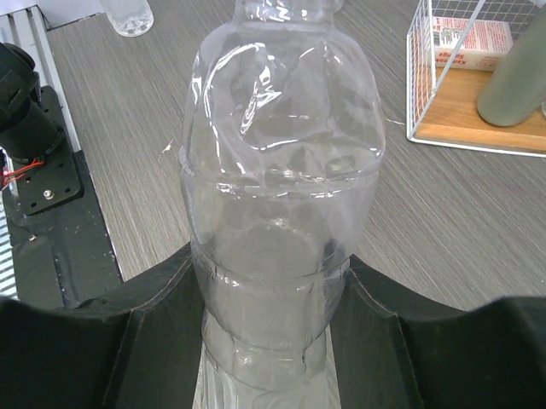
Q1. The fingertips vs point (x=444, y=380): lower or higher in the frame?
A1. In the frame, the fingertips appear higher than point (x=444, y=380).

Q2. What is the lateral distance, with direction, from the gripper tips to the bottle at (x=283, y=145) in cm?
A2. My estimate is 0.5cm right.

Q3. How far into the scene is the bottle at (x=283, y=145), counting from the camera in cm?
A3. Around 7.7cm.

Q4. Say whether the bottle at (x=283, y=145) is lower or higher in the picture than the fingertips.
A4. In the picture, the bottle at (x=283, y=145) appears higher than the fingertips.

